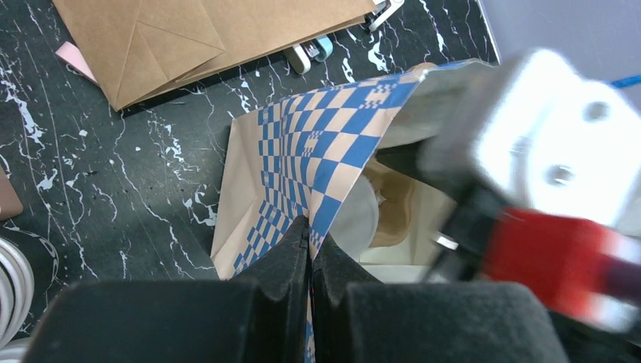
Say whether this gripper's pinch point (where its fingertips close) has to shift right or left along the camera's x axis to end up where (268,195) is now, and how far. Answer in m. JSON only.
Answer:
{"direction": "left", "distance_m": 0.027}

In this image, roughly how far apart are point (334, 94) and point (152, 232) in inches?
10.82

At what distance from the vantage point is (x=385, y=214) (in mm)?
397

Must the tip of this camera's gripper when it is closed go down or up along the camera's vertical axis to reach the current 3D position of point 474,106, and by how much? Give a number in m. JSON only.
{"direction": "up", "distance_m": 0.040}

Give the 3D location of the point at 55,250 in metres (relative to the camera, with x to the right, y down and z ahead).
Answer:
(-0.239, 0.061, 0.298)

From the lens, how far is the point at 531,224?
0.267ft

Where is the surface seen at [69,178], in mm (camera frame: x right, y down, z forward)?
(-231, -6, 305)

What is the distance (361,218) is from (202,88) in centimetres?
22.6

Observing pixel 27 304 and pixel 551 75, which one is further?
pixel 27 304

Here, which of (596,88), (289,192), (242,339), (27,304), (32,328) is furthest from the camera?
(32,328)

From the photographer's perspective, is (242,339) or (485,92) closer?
(242,339)

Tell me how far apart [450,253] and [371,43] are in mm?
393

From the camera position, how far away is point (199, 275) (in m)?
0.35

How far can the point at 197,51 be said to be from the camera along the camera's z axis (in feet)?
0.94

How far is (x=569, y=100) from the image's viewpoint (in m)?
0.08

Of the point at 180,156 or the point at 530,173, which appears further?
the point at 180,156

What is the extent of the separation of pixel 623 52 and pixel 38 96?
71.5 cm

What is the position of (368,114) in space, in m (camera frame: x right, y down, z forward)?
(0.019, -0.024, 0.113)

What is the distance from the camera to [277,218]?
0.18m

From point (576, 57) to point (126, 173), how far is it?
64.8 cm

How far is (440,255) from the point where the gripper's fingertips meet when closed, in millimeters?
57

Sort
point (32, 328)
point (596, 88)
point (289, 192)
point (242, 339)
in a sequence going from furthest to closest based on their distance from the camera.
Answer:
1. point (32, 328)
2. point (289, 192)
3. point (596, 88)
4. point (242, 339)

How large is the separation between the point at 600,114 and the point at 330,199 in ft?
0.25

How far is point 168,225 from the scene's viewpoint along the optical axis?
33.8cm

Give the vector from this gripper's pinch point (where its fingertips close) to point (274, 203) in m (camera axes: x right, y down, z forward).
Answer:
(-0.021, -0.007, 0.043)

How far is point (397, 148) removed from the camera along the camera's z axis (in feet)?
0.74

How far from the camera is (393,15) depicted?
0.47 meters
